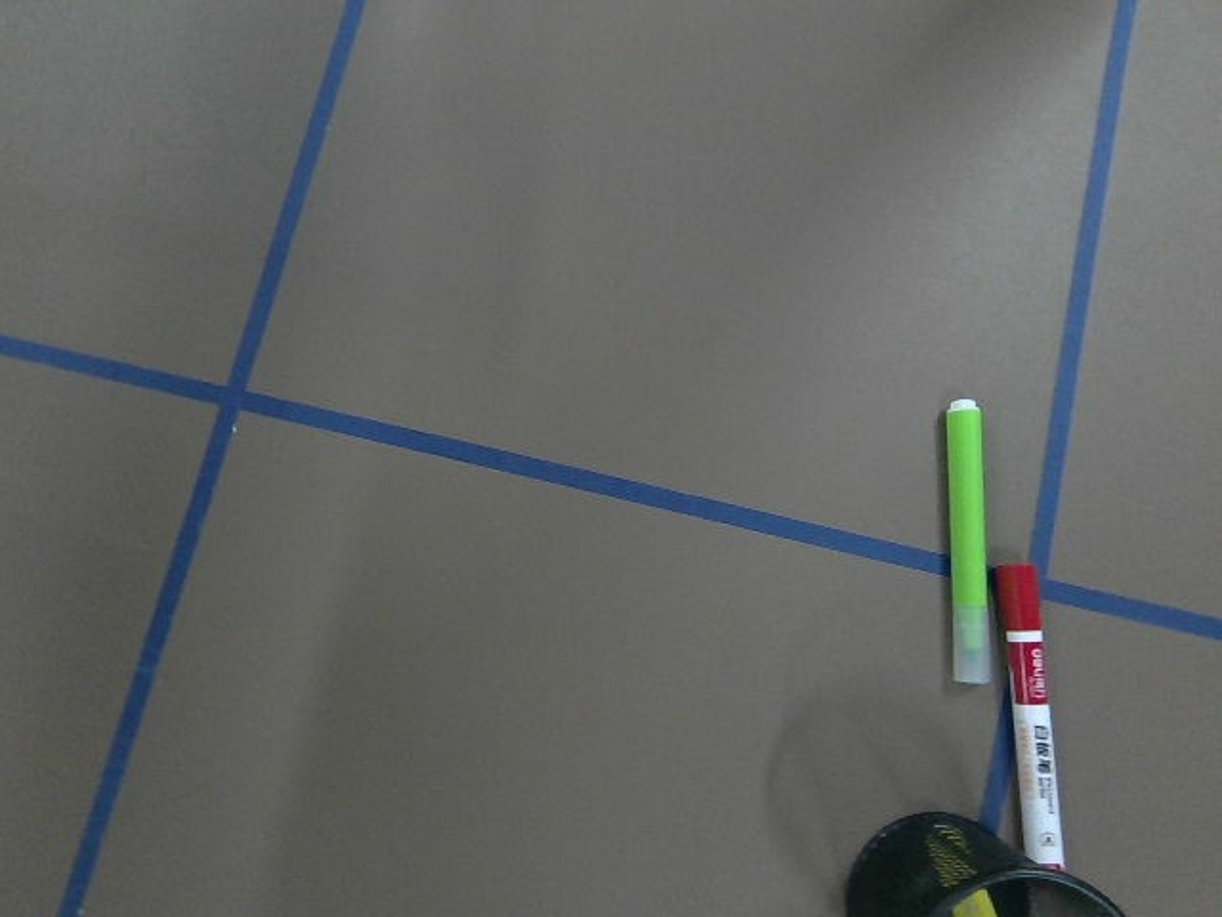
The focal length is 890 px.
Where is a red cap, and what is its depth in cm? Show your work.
Position in the image: (1016, 577)
Edges: (1015, 563), (1020, 628)
Apparent size = sqrt((1020 - 1015)^2 + (628 - 563)^2) = 65 px
True size ≈ 2.9 cm
Depth = focal length * true size / apparent size = 890 * 2.9 / 65 = 39.7 cm
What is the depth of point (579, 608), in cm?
42.1
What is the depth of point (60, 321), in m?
0.445
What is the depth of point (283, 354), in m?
0.441
